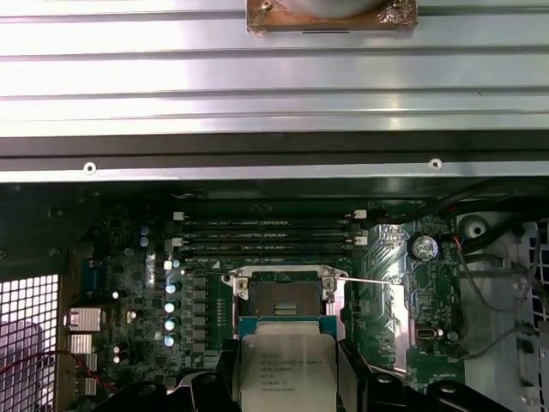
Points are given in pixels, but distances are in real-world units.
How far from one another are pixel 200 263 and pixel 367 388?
0.652ft

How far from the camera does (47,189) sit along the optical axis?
189 mm

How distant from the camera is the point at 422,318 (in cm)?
27.3

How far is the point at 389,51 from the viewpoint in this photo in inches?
12.43

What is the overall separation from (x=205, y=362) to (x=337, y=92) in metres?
0.26

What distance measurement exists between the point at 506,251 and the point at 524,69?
16.8 cm

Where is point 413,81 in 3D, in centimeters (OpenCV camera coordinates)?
(12.9, -11.9, 31.3)

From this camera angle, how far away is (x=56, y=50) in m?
0.32

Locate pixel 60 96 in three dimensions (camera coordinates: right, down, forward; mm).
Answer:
(-201, -106, 314)

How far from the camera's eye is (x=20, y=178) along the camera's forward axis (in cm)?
13.4

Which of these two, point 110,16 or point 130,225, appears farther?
point 110,16

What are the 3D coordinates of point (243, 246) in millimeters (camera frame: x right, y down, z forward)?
(-26, 30, 278)

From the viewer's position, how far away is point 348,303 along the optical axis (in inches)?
10.78

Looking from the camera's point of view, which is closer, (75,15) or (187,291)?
(187,291)

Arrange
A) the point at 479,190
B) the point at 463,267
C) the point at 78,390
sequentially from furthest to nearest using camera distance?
the point at 463,267 > the point at 78,390 > the point at 479,190

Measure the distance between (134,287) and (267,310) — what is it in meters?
0.11

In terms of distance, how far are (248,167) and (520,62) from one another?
1.044 ft

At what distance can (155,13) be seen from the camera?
0.32 m

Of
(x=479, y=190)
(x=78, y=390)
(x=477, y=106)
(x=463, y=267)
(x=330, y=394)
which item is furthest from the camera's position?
(x=477, y=106)

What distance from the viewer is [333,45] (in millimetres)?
317

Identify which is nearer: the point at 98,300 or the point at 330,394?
the point at 330,394

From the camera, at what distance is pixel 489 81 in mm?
310

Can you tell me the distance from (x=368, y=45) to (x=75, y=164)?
28.2cm
